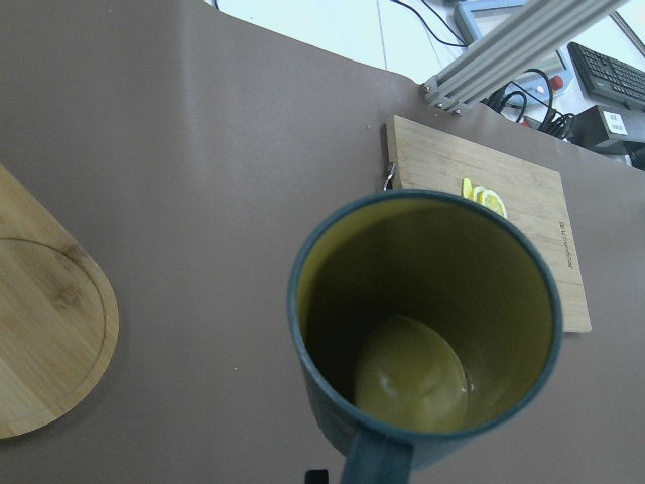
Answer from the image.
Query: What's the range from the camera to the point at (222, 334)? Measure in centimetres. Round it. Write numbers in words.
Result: thirty-eight centimetres
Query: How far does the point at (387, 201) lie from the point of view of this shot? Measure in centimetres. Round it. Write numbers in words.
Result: fourteen centimetres
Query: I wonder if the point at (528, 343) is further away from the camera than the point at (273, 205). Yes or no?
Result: no
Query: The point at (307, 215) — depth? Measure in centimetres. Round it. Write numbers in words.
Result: forty-six centimetres
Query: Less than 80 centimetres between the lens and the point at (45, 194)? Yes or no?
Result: yes
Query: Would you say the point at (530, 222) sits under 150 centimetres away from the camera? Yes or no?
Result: yes
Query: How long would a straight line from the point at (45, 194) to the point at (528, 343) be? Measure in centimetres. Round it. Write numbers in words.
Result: thirty-four centimetres
